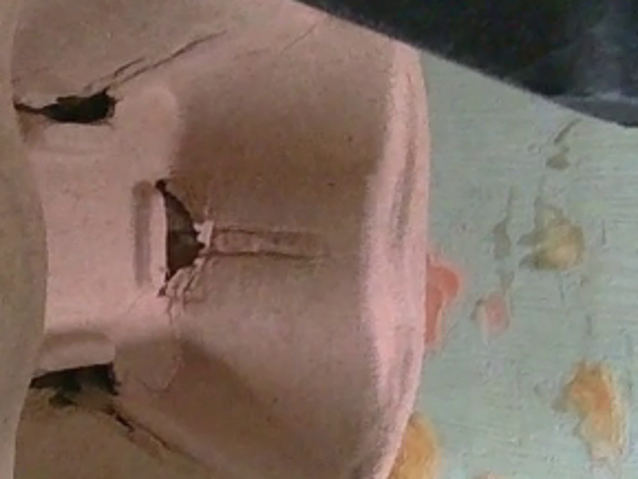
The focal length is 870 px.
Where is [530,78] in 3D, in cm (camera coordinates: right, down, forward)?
(1.5, -1.1, 6.3)

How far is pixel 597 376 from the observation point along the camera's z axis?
0.206 meters

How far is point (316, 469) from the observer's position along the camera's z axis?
150 millimetres

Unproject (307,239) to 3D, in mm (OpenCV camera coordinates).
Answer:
(-2, 0, 158)

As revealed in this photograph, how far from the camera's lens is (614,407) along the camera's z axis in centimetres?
20.5

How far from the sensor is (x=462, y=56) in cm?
6.5

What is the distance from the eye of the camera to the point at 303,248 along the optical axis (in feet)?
0.520

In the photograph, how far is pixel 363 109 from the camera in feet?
0.507

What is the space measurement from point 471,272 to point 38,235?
0.487 ft

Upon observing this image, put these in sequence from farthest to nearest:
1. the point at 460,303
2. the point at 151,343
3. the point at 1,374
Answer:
the point at 460,303 → the point at 151,343 → the point at 1,374

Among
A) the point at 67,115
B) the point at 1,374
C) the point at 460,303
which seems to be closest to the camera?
the point at 1,374

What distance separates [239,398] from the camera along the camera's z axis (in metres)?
0.161

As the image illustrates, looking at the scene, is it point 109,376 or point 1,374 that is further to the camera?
point 109,376

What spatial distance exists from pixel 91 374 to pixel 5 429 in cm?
6.4

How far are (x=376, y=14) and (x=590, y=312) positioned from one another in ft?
0.494

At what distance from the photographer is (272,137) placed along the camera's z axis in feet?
0.521

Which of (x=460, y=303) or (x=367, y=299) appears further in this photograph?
(x=460, y=303)

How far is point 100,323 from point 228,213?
31 mm

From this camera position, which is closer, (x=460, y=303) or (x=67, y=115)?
(x=67, y=115)

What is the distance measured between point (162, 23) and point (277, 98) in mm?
34

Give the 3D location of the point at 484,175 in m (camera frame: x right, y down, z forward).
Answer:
(0.039, -0.015, 0.215)

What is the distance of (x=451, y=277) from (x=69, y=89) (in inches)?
4.69

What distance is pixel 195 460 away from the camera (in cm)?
13.8
